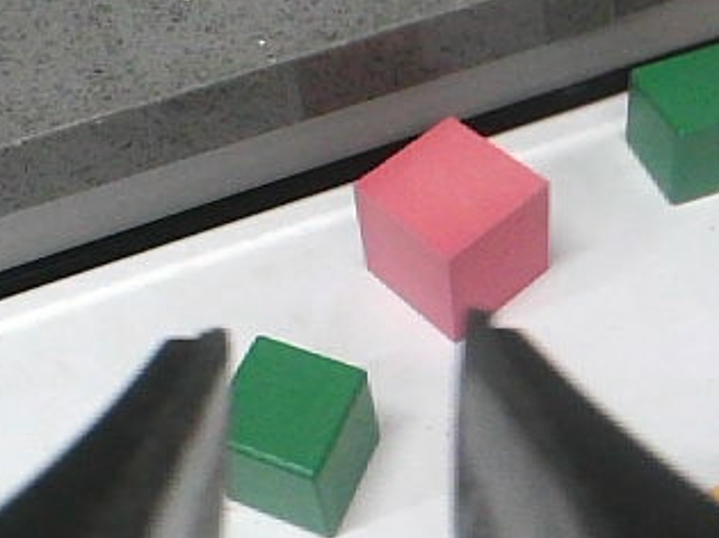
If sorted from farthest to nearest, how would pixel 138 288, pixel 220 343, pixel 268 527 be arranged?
pixel 138 288
pixel 268 527
pixel 220 343

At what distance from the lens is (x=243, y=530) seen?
0.46m

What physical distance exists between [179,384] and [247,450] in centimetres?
32.4

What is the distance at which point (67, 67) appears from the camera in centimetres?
49.7

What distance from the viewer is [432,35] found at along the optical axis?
19.61 inches

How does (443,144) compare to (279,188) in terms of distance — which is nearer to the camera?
(443,144)

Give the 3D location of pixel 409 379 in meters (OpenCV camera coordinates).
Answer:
(0.021, 0.047, 0.490)

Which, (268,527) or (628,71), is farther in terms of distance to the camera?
(628,71)

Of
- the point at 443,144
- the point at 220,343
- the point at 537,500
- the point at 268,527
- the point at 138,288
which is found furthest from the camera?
the point at 138,288

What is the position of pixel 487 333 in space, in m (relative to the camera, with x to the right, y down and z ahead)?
(0.013, 0.007, 0.116)

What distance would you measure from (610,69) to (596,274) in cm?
11.9

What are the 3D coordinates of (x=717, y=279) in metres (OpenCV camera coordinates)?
(0.158, 0.004, 0.503)

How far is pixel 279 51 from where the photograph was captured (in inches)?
19.13

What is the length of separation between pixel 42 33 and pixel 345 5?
0.14m

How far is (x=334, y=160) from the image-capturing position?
22.17 inches

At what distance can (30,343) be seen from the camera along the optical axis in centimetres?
52.5

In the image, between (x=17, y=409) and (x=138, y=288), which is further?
(x=138, y=288)

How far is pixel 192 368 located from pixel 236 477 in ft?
1.13

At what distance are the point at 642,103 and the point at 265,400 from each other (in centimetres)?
22.6

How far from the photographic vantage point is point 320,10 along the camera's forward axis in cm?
50.1

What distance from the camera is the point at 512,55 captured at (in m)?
0.53

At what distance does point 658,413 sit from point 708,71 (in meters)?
0.16

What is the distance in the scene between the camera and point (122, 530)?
0.08 meters
